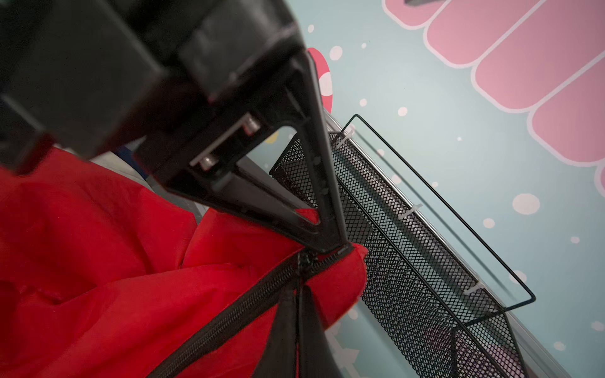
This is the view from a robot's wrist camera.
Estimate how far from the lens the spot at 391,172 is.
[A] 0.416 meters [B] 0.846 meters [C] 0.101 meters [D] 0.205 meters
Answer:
A
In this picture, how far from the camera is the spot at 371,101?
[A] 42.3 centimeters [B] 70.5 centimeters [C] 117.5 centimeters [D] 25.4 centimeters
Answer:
A
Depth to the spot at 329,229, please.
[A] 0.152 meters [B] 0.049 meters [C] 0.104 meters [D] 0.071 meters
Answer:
C
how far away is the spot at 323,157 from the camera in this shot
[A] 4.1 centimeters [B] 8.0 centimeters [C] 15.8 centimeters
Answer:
B
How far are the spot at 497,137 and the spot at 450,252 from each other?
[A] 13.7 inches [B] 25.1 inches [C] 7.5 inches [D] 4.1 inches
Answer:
C
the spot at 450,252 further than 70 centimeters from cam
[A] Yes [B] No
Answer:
B
